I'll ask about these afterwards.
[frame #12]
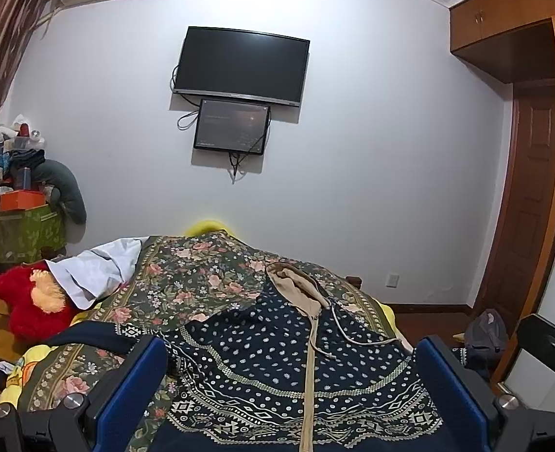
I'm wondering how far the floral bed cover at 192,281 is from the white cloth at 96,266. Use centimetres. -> Roughly 31 centimeters.
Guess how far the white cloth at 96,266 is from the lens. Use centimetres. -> Roughly 78 centimeters.
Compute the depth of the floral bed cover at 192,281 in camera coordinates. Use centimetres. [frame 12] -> Roughly 86 centimeters.
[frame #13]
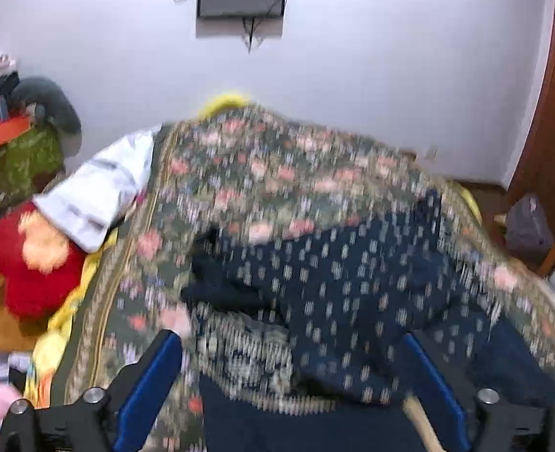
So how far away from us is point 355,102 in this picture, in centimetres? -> Roughly 155 centimeters.
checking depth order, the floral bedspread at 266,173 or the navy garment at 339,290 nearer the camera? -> The navy garment.
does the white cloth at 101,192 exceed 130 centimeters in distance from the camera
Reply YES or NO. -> NO.
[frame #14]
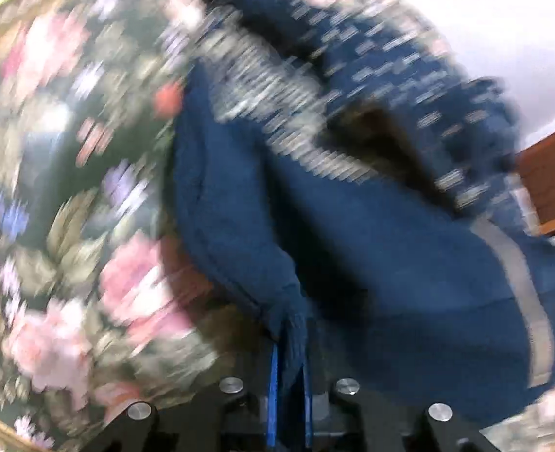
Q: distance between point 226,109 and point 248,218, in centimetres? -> Roughly 10 centimeters.
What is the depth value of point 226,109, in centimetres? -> Roughly 20 centimeters.
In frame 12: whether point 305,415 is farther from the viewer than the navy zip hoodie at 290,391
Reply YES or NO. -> NO.
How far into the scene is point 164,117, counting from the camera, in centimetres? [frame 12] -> Roughly 161 centimeters.
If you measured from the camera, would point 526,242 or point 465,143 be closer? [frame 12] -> Point 526,242.
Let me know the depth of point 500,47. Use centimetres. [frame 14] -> Roughly 117 centimeters.
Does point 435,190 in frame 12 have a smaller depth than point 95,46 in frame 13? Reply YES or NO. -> NO.
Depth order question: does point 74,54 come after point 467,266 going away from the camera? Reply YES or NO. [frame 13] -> YES.
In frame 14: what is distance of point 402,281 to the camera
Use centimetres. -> Roughly 14 centimeters.
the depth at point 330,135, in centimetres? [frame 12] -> Roughly 177 centimeters.
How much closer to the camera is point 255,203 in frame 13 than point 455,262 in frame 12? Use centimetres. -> 153 centimeters.
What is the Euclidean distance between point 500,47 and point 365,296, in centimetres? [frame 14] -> Roughly 199 centimeters.
